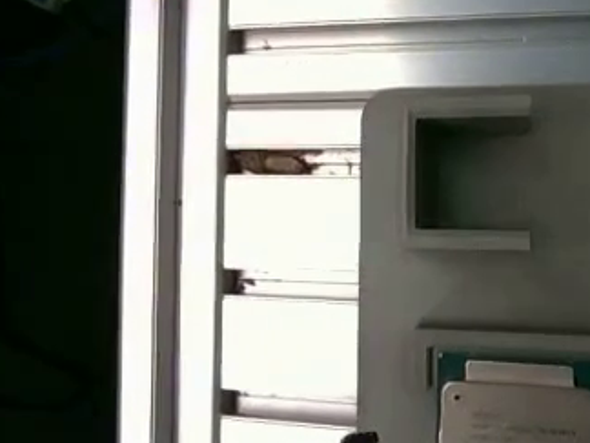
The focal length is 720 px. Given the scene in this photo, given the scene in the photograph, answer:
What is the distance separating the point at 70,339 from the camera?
3.619ft

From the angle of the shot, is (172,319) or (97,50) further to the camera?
(97,50)

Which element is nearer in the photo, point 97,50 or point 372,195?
point 372,195

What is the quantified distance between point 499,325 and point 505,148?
51 millimetres

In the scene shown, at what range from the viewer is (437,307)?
0.697ft

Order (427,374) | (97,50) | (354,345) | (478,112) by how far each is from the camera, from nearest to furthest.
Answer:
(478,112)
(427,374)
(354,345)
(97,50)

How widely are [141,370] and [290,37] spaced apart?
12.0 centimetres

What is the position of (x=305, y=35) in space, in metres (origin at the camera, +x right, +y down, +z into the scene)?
(0.003, -0.060, 0.233)

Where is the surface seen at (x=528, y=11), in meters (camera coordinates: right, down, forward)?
(0.070, -0.063, 0.214)

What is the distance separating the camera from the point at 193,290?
23.9 cm

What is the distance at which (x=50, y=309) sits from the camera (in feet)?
3.65

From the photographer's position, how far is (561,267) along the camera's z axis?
8.05 inches

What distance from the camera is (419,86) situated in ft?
0.73

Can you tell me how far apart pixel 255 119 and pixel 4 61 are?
102.1 cm

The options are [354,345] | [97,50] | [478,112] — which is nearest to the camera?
[478,112]

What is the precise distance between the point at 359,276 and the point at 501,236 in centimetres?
4.7

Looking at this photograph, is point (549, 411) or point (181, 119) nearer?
point (549, 411)

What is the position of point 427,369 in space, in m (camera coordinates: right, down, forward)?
(0.037, 0.042, 0.206)

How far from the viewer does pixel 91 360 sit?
1.09m

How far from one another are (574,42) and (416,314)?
0.09m

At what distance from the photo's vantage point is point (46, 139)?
3.644ft

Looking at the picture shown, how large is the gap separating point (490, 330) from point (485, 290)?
1.1cm

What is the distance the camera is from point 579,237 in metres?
0.20
